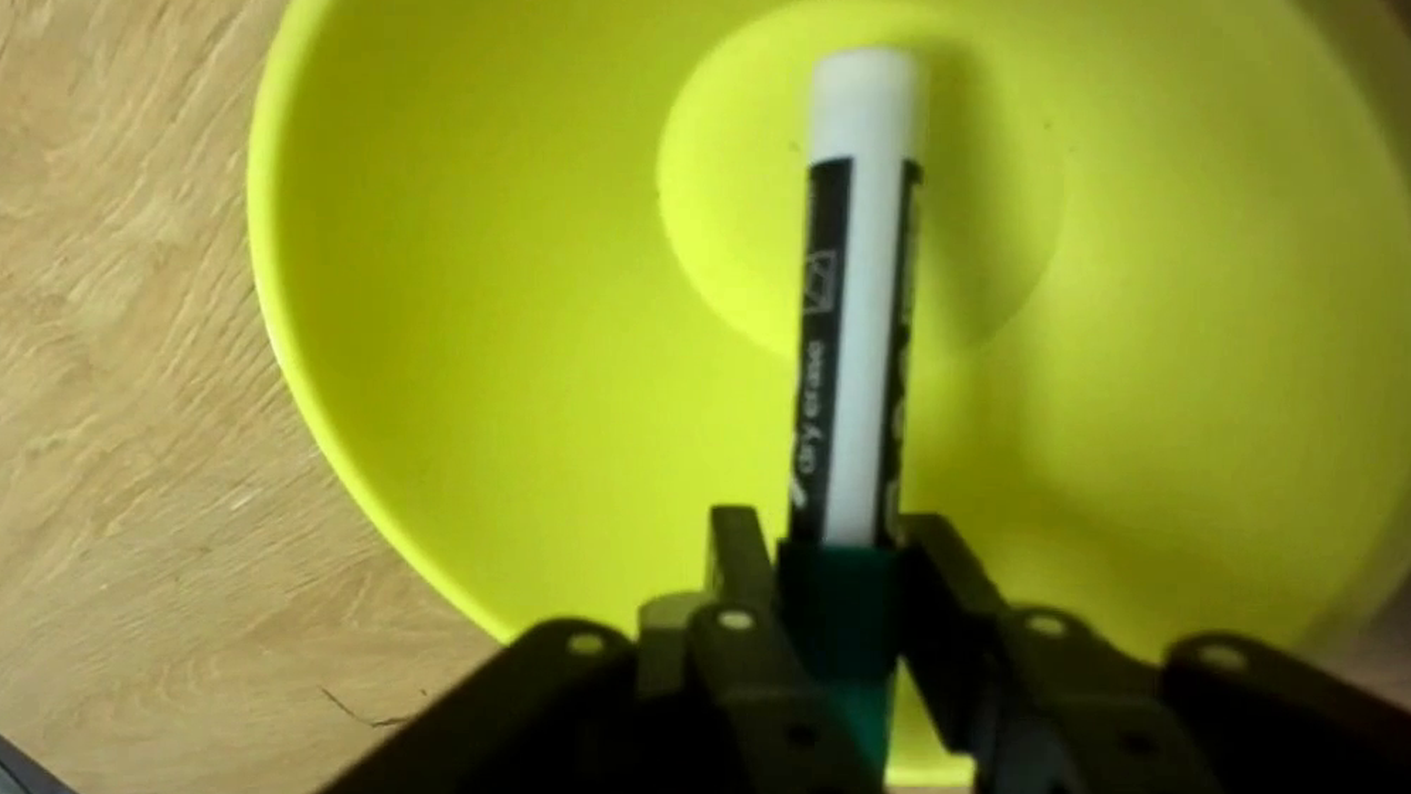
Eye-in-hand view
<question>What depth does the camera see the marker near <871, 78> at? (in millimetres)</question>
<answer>around 156 mm</answer>
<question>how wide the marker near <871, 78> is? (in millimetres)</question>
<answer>around 16 mm</answer>
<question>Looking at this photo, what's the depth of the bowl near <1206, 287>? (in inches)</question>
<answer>around 6.0 in</answer>
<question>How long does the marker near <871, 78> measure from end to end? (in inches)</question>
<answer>around 3.0 in</answer>
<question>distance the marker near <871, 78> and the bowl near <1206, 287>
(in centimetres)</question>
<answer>around 5.8 cm</answer>
